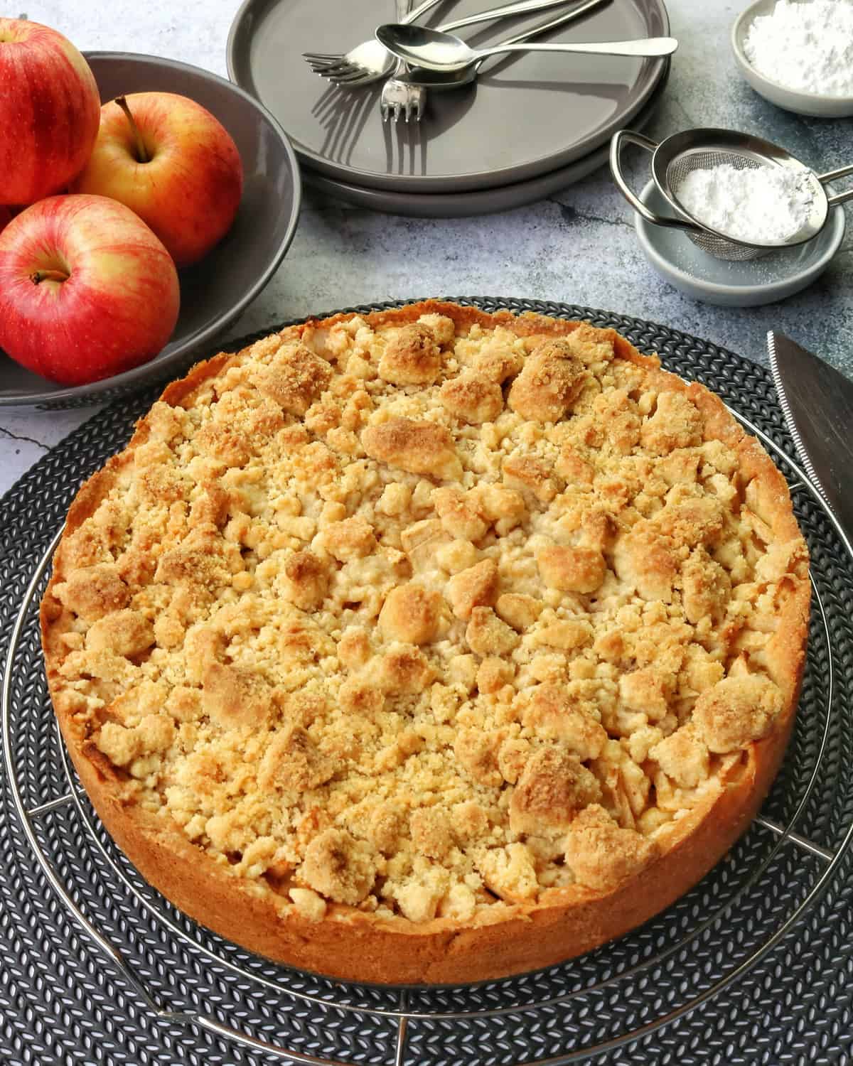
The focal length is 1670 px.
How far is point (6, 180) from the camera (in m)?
0.660
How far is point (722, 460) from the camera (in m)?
0.594
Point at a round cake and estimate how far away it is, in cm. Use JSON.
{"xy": [431, 642], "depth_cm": 56.7}
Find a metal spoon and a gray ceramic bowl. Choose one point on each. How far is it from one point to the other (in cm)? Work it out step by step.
Metal spoon: pixel (464, 57), depth ≈ 76.2 cm
Gray ceramic bowl: pixel (735, 275), depth ≈ 71.8 cm
Offset across the image ≈ 15.7 cm
Depth offset = 76.2 − 71.8 = 4.4 cm
Distance = √(offset across the image² + depth offset²) = √(15.7² + 4.4²) = 16.3 cm
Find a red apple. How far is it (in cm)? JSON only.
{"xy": [168, 170], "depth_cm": 67.9}
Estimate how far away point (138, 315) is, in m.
0.645
